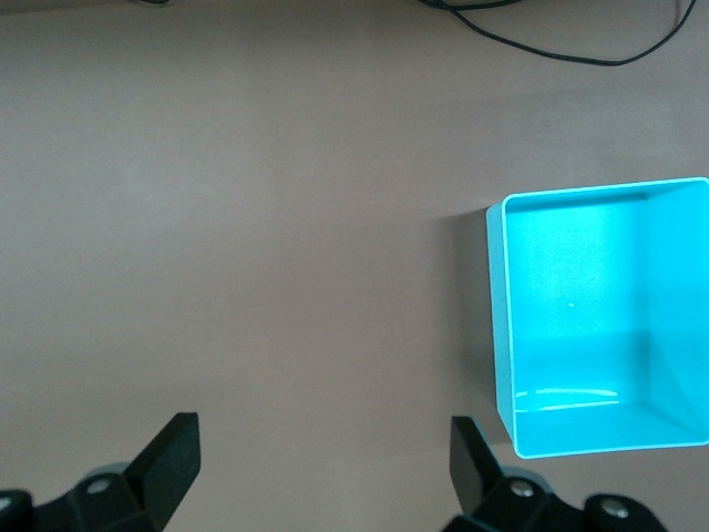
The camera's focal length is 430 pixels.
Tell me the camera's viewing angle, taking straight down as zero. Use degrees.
6
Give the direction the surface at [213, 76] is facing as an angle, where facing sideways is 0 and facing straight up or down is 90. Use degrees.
90
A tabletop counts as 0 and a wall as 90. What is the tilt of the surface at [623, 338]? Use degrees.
1
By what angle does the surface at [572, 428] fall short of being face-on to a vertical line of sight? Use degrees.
85
